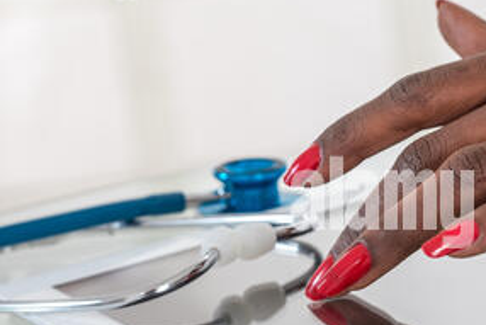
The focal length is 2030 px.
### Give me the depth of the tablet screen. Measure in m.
0.746

